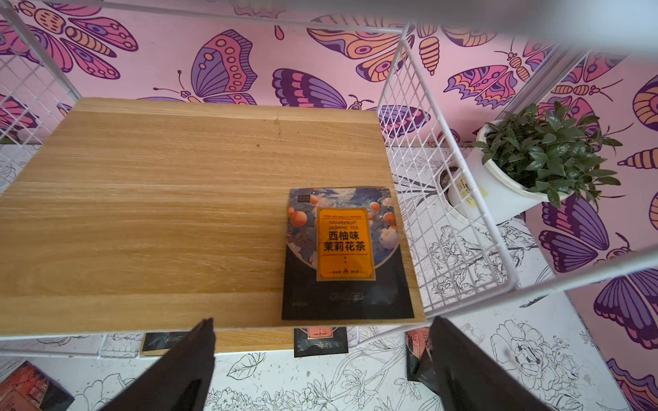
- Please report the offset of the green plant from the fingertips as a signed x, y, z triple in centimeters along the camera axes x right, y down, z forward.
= (32.6, -12.2, 24.9)
